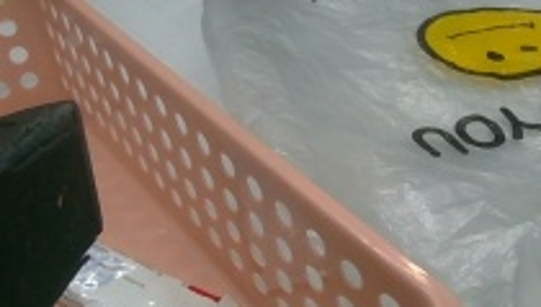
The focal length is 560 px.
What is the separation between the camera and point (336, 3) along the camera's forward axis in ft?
1.387

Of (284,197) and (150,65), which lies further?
(150,65)

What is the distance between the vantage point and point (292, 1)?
419 millimetres

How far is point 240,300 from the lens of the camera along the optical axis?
8.92 inches

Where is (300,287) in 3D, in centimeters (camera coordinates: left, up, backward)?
(-1.0, -4.4, -18.3)

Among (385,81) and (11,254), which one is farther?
(385,81)

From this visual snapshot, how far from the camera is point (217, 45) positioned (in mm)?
381

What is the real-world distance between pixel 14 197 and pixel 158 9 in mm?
384

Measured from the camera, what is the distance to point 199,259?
245mm

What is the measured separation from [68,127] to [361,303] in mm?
103

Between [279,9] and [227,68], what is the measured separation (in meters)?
0.079

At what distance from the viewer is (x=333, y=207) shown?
0.154 metres

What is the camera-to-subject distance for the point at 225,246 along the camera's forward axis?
0.222m

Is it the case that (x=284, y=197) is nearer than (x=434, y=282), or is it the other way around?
(x=434, y=282)

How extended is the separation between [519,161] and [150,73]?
0.190m

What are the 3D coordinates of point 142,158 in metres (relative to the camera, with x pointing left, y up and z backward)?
(0.057, -0.002, -0.262)

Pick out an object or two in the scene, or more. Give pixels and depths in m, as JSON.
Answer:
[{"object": "small white tube", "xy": [150, 303], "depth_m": 0.219}]

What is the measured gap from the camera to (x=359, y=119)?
0.316 metres
